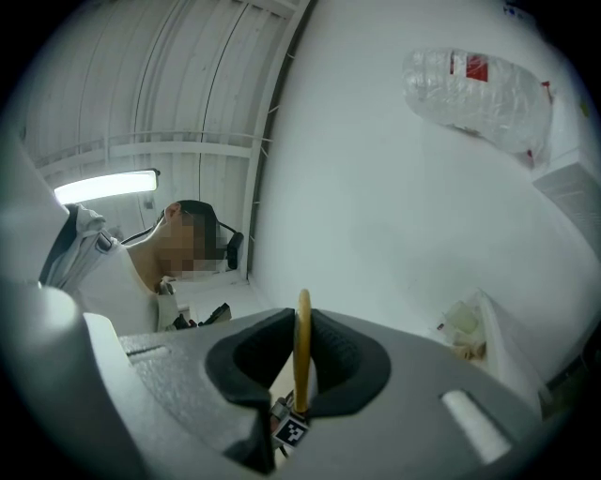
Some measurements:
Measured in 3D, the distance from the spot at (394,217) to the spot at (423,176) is 20 centimetres.
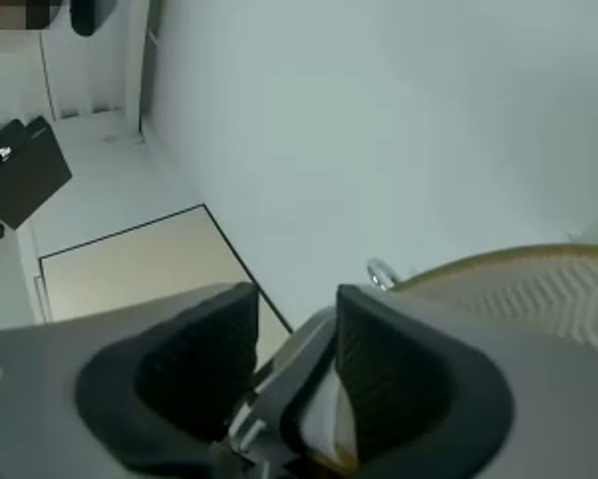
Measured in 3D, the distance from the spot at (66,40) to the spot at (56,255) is 125 centimetres.
